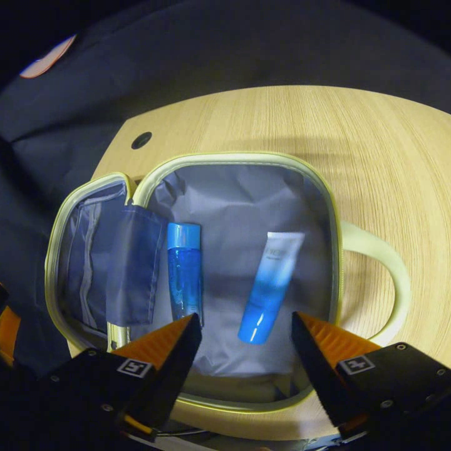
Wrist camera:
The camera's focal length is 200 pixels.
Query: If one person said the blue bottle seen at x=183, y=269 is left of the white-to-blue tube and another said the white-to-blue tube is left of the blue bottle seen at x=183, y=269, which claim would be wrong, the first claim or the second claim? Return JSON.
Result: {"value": "the second claim"}
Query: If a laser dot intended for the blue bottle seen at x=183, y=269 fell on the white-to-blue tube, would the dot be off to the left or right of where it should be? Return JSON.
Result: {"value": "right"}
